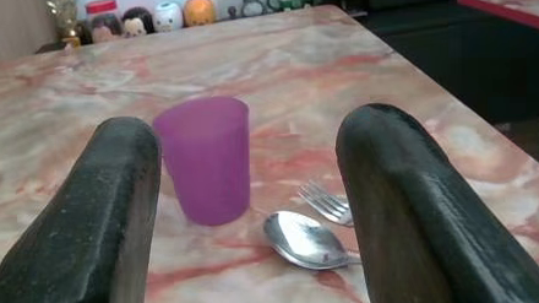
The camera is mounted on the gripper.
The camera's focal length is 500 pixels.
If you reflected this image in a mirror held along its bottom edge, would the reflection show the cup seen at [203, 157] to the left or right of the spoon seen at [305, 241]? Left.
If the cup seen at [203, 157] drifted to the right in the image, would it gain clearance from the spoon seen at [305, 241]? No.
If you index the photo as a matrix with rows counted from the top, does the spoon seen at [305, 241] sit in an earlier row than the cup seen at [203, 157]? No.
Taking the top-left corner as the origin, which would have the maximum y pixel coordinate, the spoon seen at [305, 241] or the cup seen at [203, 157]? The spoon.
